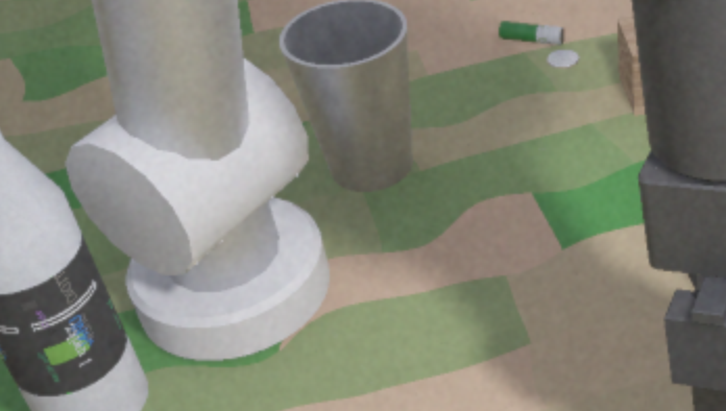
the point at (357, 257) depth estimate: 74.4cm
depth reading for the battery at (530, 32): 89.0cm
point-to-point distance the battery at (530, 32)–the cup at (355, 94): 21.7cm
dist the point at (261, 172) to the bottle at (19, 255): 13.2cm
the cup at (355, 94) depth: 73.1cm
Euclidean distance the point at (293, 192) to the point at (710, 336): 43.0cm
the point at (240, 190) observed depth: 64.3cm
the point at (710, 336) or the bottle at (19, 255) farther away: The bottle at (19, 255)
